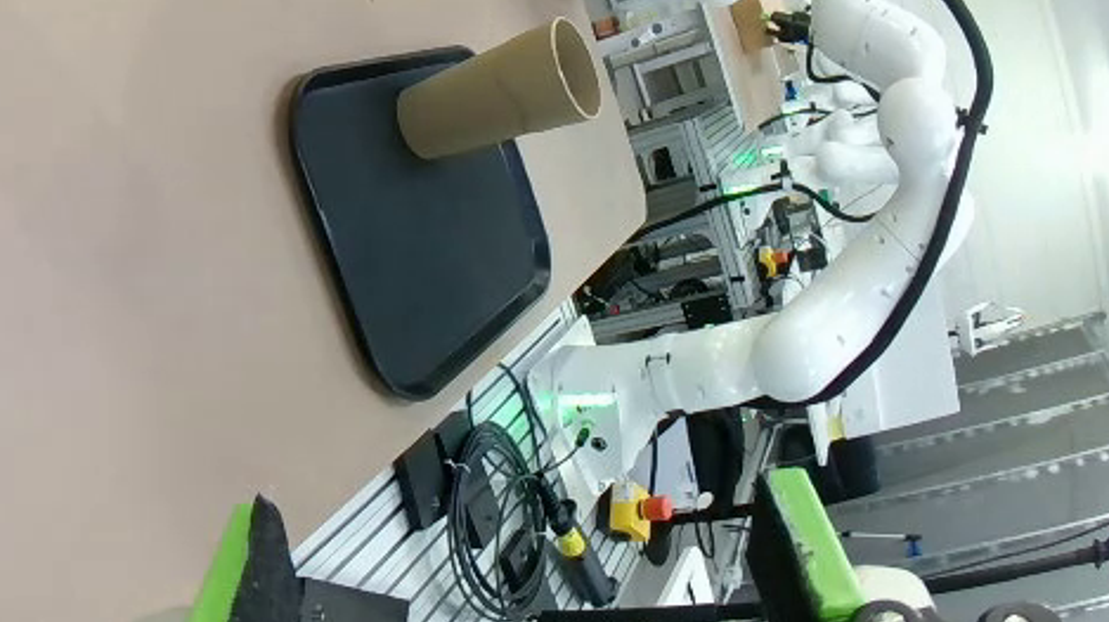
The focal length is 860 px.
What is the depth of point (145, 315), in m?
0.462
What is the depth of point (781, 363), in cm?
98.5
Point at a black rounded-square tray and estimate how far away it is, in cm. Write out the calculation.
Pixel: (438, 256)
Endpoints: (371, 62), (477, 355)
Size in pixels = √((477 - 371)² + (355 - 62)²) = 312 px
Physical size ≈ 26.6 cm
Distance from the camera = focal length · physical size / size in pixels = 860 · 26.6 / 312 = 73.3 cm
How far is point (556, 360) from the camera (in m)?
1.189
